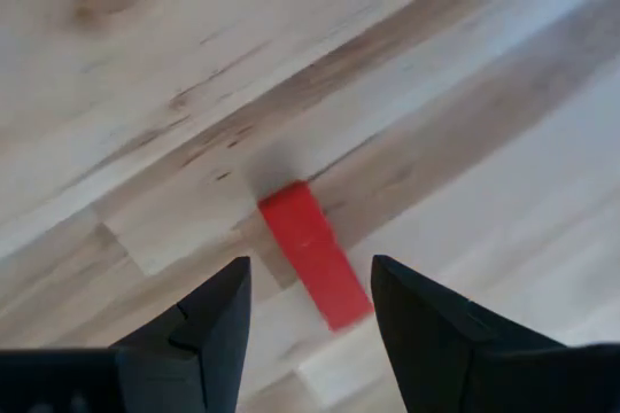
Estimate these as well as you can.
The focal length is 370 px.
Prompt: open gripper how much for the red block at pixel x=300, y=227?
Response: 22 mm

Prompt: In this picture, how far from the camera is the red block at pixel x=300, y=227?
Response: 172 mm

